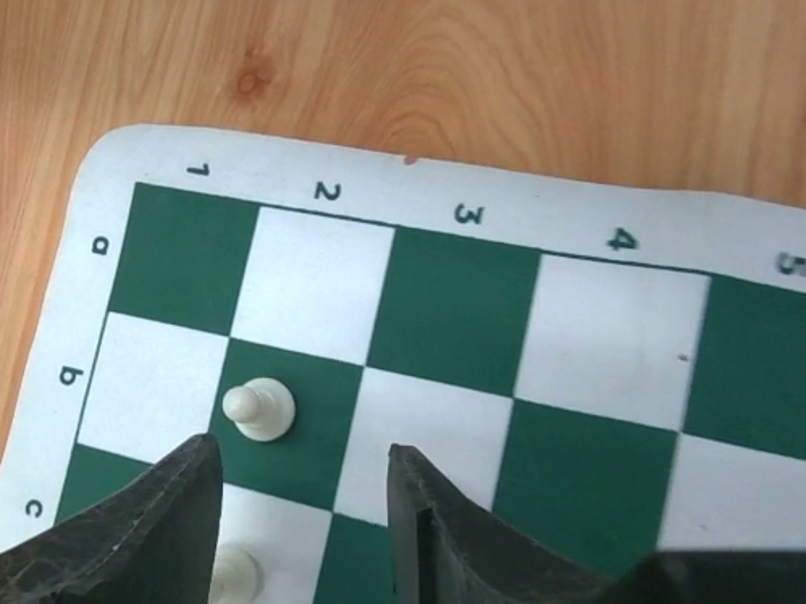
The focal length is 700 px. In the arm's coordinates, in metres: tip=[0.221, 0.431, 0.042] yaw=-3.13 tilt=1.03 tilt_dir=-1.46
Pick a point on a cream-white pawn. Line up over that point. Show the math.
Cream-white pawn: pixel (233, 587)
Spot straight below the gripper: (323, 458)
Offset right in the image ~ -0.022 m
Offset up in the image ~ -0.031 m
Image right, in the arm's axes = (cos(yaw), sin(yaw)) = (cos(-3.13), sin(-3.13)) = (-1.000, -0.012)
Image up, in the arm's axes = (-sin(yaw), cos(yaw)) = (0.012, -1.000)
Move = offset right * image right + offset up * image up = -0.022 * (-1.000, -0.012) + (-0.031) * (0.012, -1.000) = (0.022, 0.031) m
Goal = tip + move = (0.221, 0.431) + (0.022, 0.031) = (0.243, 0.462) m
Length of the move = sqrt(0.022**2 + 0.031**2) = 0.038 m
Lined up before the move (within 0.02 m)? 0.038 >= 0.02, so no
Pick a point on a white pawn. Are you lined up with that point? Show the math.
White pawn: pixel (257, 404)
Spot straight below the gripper: (323, 458)
Offset right in the image ~ -0.014 m
Offset up in the image ~ 0.013 m
Image right, in the arm's axes = (cos(yaw), sin(yaw)) = (cos(-3.13), sin(-3.13)) = (-1.000, -0.012)
Image up, in the arm's axes = (-sin(yaw), cos(yaw)) = (0.012, -1.000)
Move = offset right * image right + offset up * image up = -0.014 * (-1.000, -0.012) + 0.013 * (0.012, -1.000) = (0.014, -0.013) m
Goal = tip + move = (0.221, 0.431) + (0.014, -0.013) = (0.235, 0.418) m
Length of the move = sqrt(0.014**2 + (-0.013)**2) = 0.019 m
Lined up (within 0.02 m)? 0.019 < 0.02, so yes
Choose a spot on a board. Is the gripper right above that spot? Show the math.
Board: pixel (685, 369)
Spot straight below the gripper: (323, 458)
Offset right in the image ~ 0.085 m
Offset up in the image ~ 0.020 m
Image right, in the arm's axes = (cos(yaw), sin(yaw)) = (cos(-3.13), sin(-3.13)) = (-1.000, -0.012)
Image up, in the arm's axes = (-sin(yaw), cos(yaw)) = (0.012, -1.000)
Move = offset right * image right + offset up * image up = 0.085 * (-1.000, -0.012) + 0.020 * (0.012, -1.000) = (-0.085, -0.021) m
Goal = tip + move = (0.221, 0.431) + (-0.085, -0.021) = (0.136, 0.410) m
Length of the move = sqrt((-0.085)**2 + (-0.021)**2) = 0.088 m
Lined up (within 0.02 m)? 0.088 >= 0.02, so no
